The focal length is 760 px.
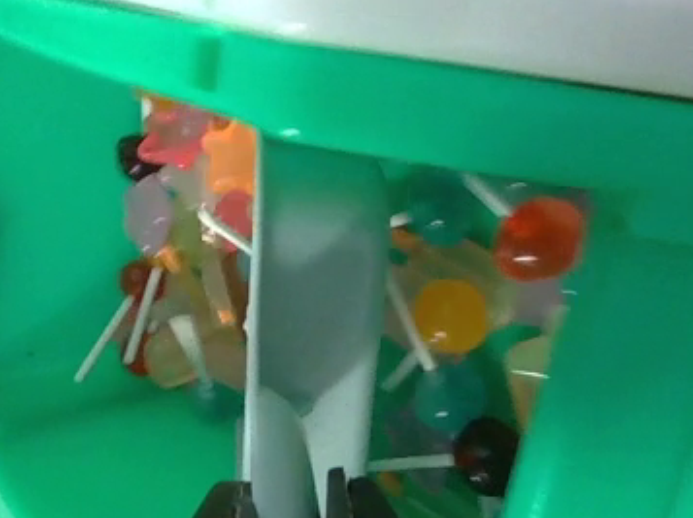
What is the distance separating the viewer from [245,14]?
82 millimetres

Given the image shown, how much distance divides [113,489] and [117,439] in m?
0.02

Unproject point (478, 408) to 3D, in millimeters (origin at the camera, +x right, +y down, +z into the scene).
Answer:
(26, 30, 155)

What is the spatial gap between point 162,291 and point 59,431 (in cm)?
4.6

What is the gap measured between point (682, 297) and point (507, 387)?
74 millimetres

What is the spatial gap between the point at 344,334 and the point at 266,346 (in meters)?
0.01

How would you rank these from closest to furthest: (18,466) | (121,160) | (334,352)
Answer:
(334,352)
(18,466)
(121,160)

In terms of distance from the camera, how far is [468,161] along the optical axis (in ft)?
0.25

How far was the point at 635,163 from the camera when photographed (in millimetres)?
73

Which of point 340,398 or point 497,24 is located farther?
point 340,398

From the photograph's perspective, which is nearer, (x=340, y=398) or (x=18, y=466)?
(x=340, y=398)

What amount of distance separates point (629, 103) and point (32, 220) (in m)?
0.17

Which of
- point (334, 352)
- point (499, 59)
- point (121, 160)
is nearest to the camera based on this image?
point (499, 59)

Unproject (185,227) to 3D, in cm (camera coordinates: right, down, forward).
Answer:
(-4.3, -0.8, 19.7)

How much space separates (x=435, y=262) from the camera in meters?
0.15

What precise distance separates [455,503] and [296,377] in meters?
0.07

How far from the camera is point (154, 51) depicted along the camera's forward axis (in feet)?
0.31

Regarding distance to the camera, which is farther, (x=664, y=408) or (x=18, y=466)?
(x=18, y=466)

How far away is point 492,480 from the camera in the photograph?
0.480 feet

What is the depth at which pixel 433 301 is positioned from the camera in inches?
5.97

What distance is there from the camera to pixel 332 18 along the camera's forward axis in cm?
7.6

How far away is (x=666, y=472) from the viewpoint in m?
0.09

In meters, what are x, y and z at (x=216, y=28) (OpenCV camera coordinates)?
(-0.015, -0.026, 0.085)
